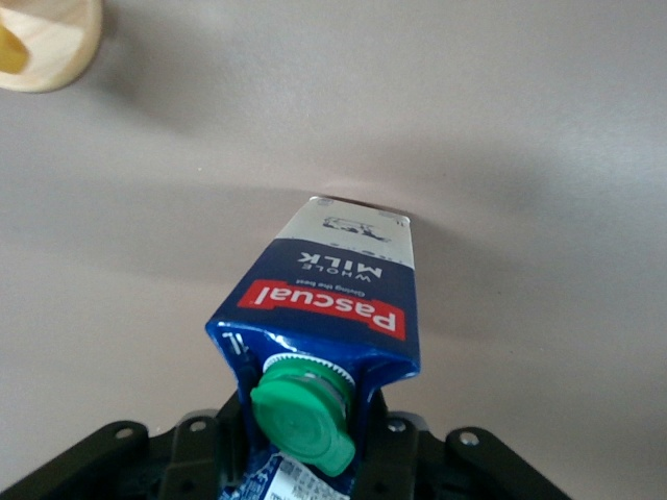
In terms of distance to the camera, between pixel (7, 371) and pixel (583, 48) the larger belongs to pixel (7, 371).
In terms of distance to the camera, between pixel (101, 201) and pixel (386, 356) the larger belongs to pixel (101, 201).
In terms of distance to the camera, between pixel (395, 467) and pixel (139, 346) the larger belongs to pixel (139, 346).
From the lens, pixel (76, 479) is about four inches away.
The 3D distance between pixel (7, 371) and pixel (139, 346) comes to six inches.
